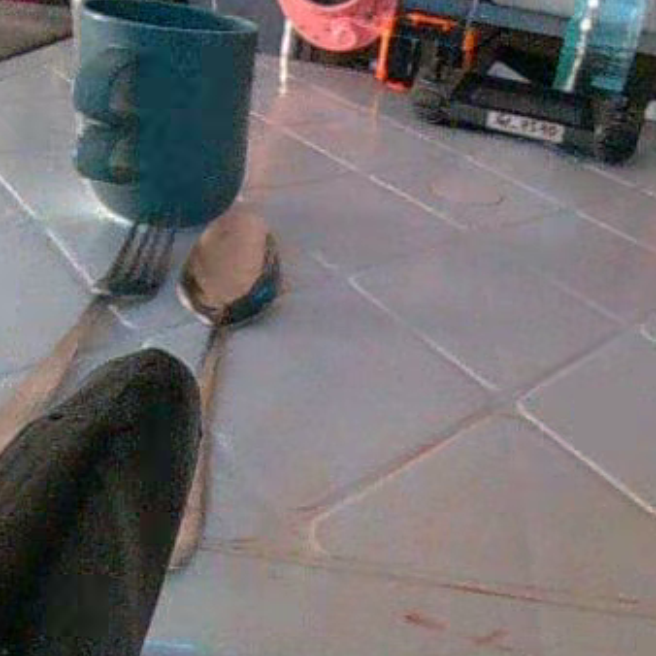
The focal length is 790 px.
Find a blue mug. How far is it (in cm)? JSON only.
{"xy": [165, 70], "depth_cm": 31.1}
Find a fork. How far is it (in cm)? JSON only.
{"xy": [136, 274], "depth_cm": 31.6}
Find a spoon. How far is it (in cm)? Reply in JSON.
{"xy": [229, 274], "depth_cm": 30.4}
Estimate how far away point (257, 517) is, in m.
0.209
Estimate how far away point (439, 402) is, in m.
0.275
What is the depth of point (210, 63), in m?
0.316
